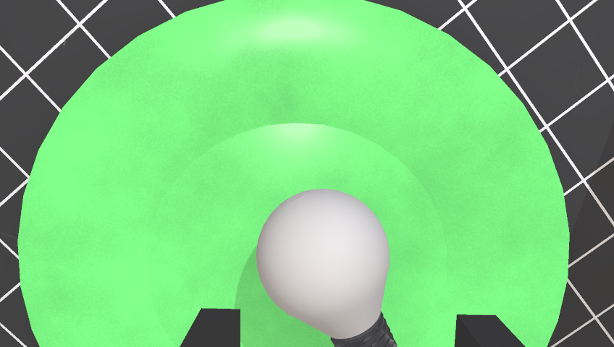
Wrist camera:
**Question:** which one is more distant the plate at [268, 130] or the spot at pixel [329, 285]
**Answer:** The plate at [268, 130] is more distant.

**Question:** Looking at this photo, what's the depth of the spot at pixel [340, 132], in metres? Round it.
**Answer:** Somewhere near 0.20 metres.

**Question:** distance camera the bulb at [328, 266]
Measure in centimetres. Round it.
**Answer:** Depth: 15 centimetres.

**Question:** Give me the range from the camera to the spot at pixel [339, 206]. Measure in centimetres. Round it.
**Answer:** 16 centimetres or so.

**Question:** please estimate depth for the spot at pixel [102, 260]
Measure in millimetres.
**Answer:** 203 millimetres from the camera.

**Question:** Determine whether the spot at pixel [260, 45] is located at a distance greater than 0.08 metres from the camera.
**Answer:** Yes.

